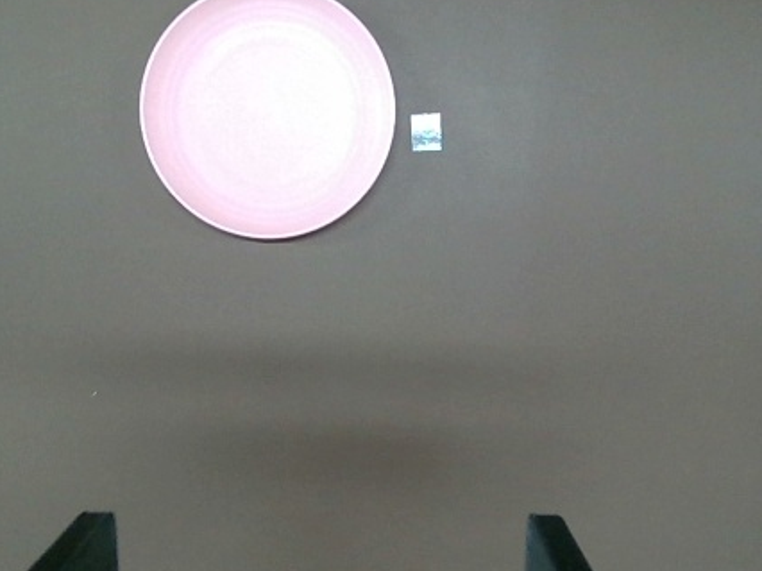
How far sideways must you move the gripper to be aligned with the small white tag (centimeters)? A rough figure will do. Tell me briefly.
Maybe 6 cm to the right.

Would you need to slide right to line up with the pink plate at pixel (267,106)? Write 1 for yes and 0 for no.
0

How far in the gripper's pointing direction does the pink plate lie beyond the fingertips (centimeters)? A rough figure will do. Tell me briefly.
Looks like 41 cm.

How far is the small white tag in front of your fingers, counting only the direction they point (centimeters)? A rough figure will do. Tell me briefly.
41 cm or so.

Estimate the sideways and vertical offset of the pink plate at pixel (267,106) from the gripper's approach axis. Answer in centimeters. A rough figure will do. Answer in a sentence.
It's 7 cm to the left and 16 cm up.

